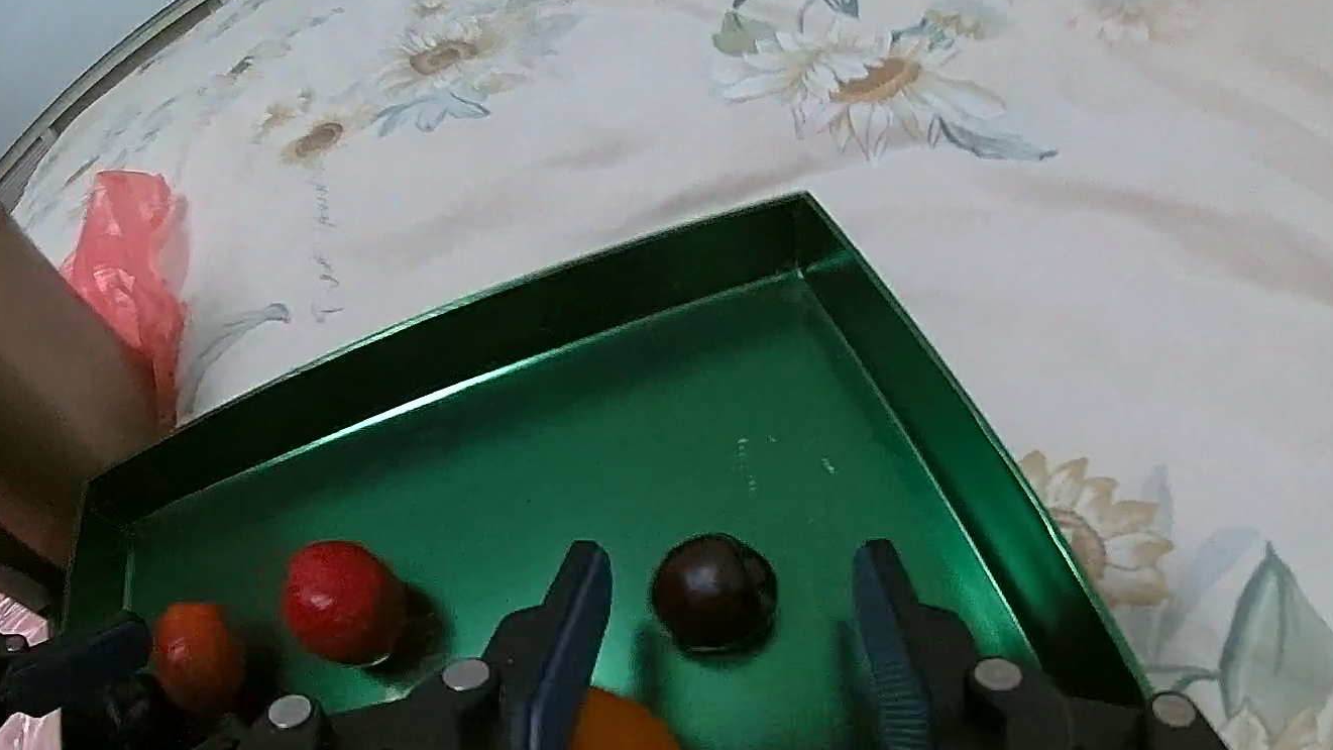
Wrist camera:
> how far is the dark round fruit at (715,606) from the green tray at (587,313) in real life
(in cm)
Around 10.4 cm.
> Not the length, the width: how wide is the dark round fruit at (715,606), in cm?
Around 2.8 cm.
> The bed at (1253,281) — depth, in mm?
Around 173 mm.
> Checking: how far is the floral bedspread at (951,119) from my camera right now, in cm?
Around 23.9 cm.
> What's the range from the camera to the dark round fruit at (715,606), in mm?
Around 126 mm.
